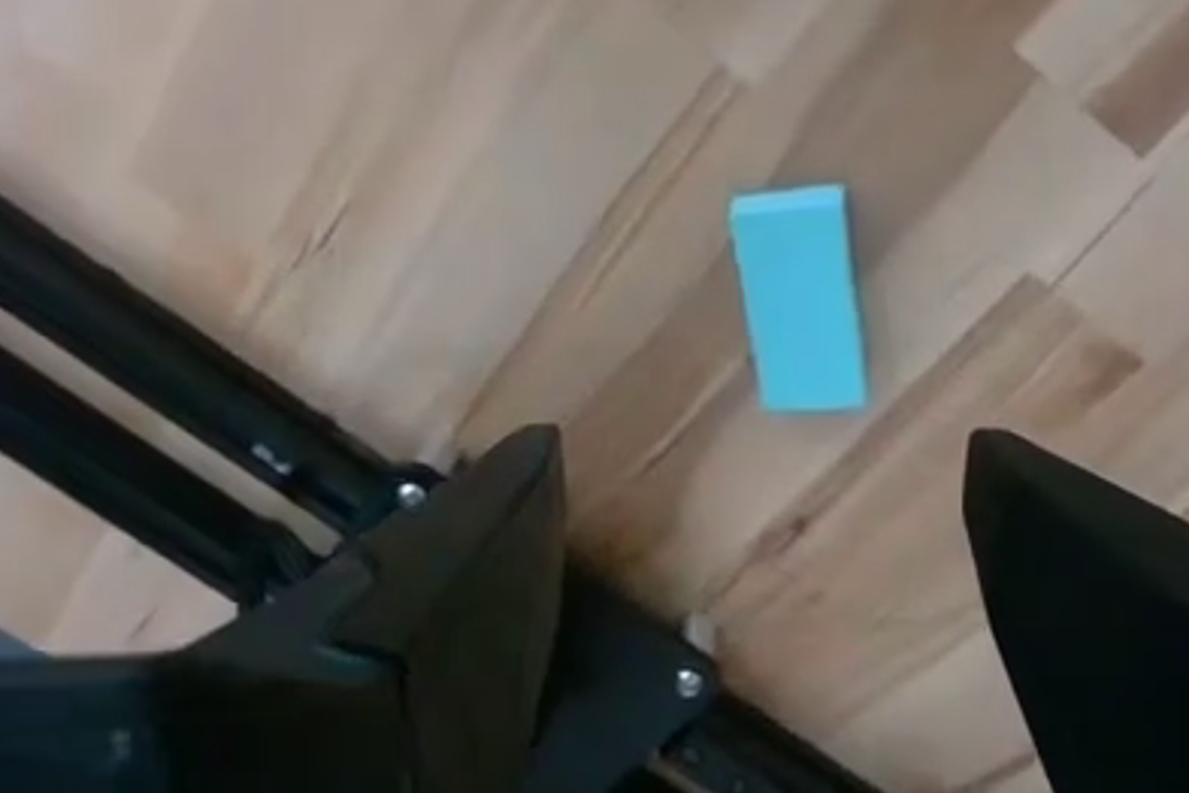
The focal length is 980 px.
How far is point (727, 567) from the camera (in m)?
0.323
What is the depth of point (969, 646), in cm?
32.2
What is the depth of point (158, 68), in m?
0.278
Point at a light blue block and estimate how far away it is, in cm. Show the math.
Position in the image: (788, 222)
Edge pixels: (746, 308), (854, 295)
Span in pixels = sqrt((854 - 746)^2 + (308 - 295)^2) = 109 px
True span: about 2.9 cm
Distance from the camera = focal length * true span / span in pixels = 980 * 2.9 / 109 = 26.1 cm
